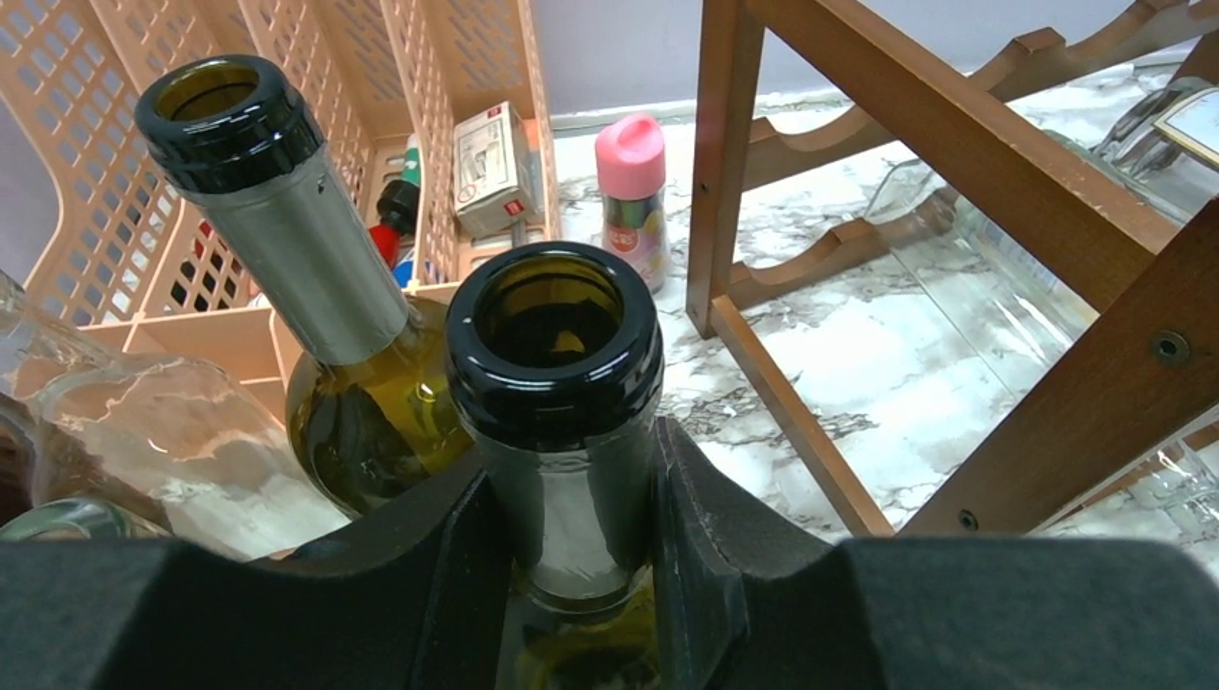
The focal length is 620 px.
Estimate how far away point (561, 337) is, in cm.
10.6
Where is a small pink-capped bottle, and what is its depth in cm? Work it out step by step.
Location: (633, 237)
Endpoints: (602, 204), (662, 201)
Apparent span = √((662 − 602)² + (204 − 201)²) = 60 px
Real span ≈ 3.8 cm
Distance = focal length × real span / apparent span = 620 × 3.8 / 60 = 39.3 cm
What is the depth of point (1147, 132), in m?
0.430
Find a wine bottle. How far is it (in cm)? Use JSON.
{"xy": [226, 122], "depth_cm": 10.8}
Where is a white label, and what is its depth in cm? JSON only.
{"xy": [1186, 122], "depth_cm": 41.7}
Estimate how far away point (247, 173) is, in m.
0.114
